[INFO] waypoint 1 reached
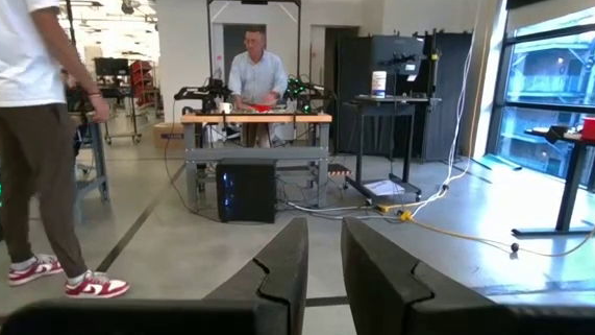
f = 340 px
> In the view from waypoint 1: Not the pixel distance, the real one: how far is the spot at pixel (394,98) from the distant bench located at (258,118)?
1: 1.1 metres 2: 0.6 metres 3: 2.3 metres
1
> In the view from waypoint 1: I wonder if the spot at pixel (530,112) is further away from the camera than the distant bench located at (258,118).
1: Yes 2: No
1
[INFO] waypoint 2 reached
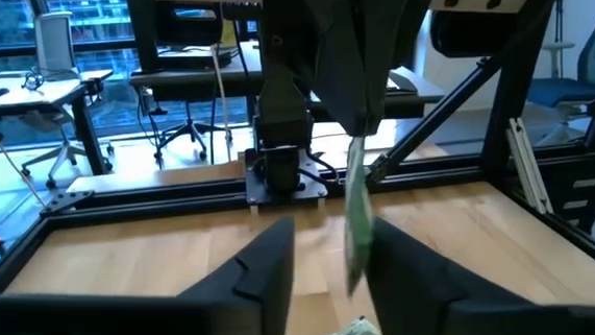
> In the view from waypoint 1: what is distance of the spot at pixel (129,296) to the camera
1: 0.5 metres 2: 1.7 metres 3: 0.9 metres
2
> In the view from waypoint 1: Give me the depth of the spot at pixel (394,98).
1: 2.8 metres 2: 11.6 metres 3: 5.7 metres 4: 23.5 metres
1
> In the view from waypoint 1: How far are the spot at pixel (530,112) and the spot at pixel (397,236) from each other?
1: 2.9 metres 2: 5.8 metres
1
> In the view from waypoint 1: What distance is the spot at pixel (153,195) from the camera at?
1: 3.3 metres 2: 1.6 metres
1
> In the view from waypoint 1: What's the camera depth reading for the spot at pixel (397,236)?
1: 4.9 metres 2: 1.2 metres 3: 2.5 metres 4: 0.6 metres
3
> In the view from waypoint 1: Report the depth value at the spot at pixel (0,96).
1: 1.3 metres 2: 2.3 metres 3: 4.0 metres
1
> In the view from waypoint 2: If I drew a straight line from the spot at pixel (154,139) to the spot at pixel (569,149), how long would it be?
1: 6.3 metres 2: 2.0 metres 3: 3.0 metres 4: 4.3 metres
3
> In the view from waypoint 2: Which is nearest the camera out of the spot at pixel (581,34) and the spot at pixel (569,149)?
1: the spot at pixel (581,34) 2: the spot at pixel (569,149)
2
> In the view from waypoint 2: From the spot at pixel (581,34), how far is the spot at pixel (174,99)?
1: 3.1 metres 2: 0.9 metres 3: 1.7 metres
1
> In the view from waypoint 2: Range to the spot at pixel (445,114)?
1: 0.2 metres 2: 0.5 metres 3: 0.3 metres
2
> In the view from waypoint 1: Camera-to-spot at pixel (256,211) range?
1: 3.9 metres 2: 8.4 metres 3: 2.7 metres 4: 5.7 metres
3
